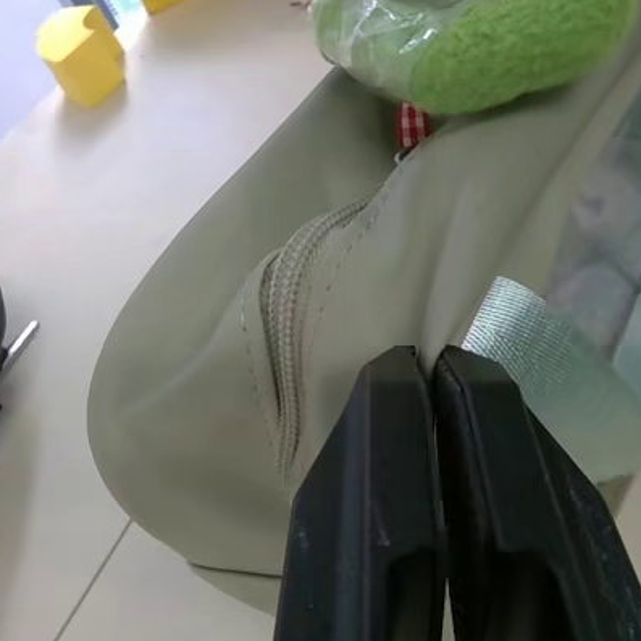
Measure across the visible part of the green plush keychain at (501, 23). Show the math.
True span ≈ 6.7 cm
Endpoints: (314, 23), (630, 23)
Apparent span = 630 - 314 = 316 px
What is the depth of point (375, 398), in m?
0.078
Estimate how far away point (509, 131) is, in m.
0.119
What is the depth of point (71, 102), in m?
0.578
